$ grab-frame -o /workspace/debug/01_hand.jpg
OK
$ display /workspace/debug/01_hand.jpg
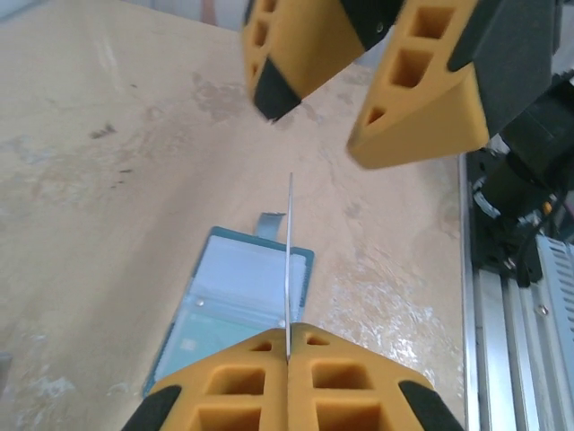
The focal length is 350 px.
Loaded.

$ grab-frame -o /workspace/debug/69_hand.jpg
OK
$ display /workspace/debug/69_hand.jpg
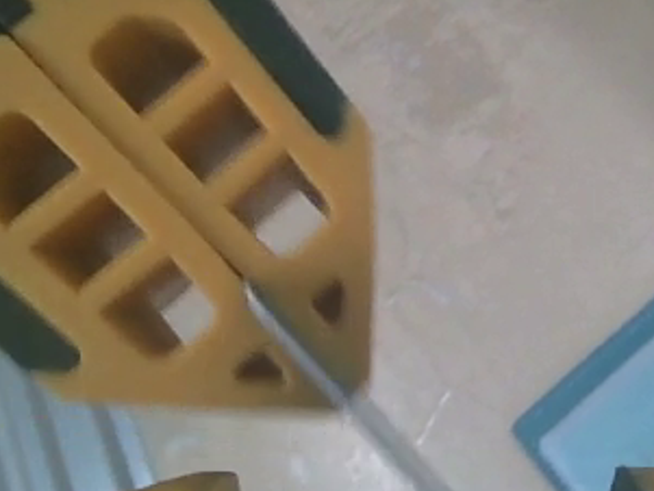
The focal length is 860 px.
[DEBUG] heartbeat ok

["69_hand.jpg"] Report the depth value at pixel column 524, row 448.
approximately 293 mm

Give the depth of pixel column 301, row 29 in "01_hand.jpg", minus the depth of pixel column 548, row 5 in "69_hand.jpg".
-208 mm

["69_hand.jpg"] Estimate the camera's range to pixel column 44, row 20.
approximately 98 mm

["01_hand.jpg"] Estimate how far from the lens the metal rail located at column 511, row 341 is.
approximately 319 mm

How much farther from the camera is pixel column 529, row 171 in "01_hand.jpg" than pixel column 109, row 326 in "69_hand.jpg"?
239 mm

